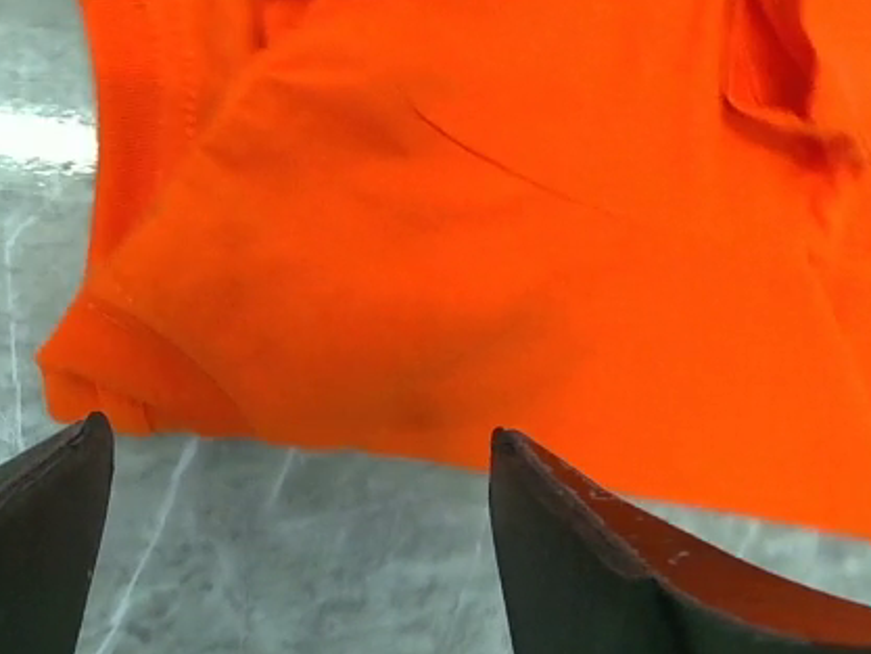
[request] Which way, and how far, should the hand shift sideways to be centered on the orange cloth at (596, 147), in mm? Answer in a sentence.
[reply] Taken left-right from the claw, the orange cloth at (596, 147) is located 87 millimeters to the right.
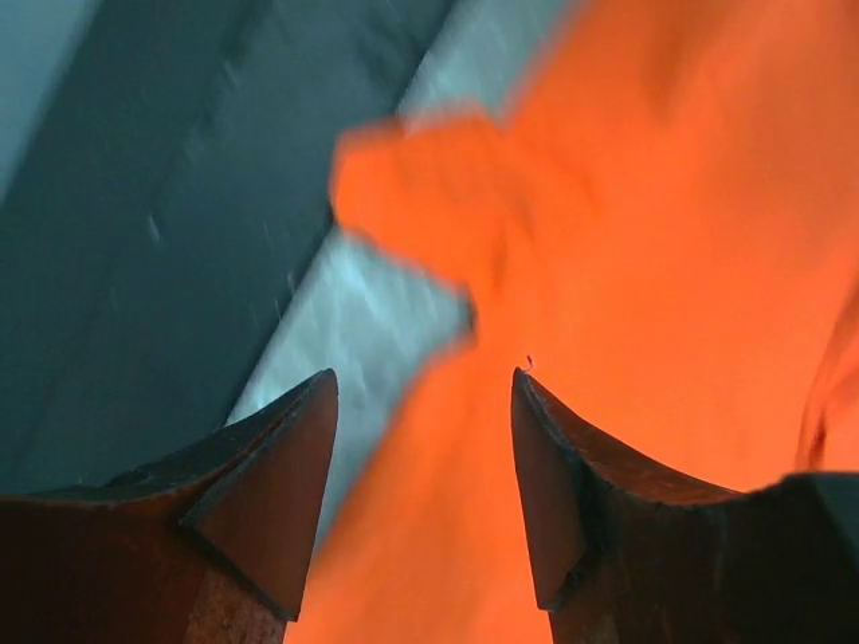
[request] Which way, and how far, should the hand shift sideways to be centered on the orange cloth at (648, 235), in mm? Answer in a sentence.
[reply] Taken left-right from the claw, the orange cloth at (648, 235) is located 97 millimeters to the right.
